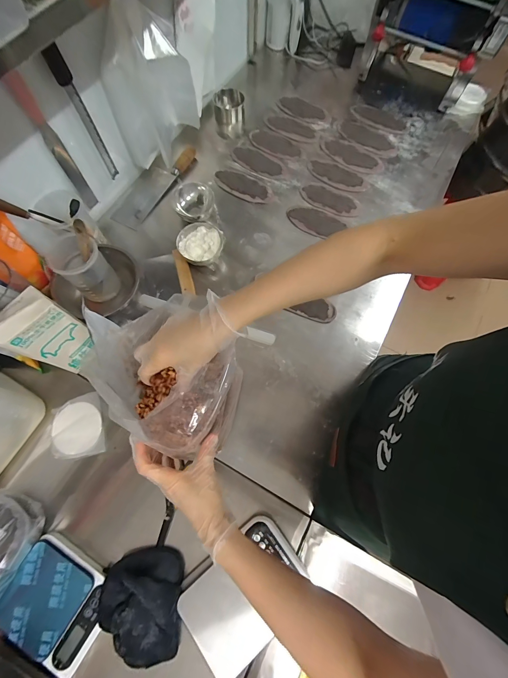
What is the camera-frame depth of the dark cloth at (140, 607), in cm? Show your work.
Edge pixels: (141, 546), (140, 669)
Physical span across the line of sight ≈ 20.0 cm
Span in the image = √((141 - 140)² + (669 - 546)²) = 123 px
Focal length ≈ 280 px
Depth = focal length × physical span / span in the image = 280 × 20.0 / 123 = 45.5 cm
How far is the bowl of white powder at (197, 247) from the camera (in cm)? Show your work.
Edge pixels: (175, 244), (224, 244)
Physical span across the line of sight ≈ 12.2 cm
Span in the image = 224 - 175 = 49 px
Depth = focal length × physical span / span in the image = 280 × 12.2 / 49 = 69.7 cm
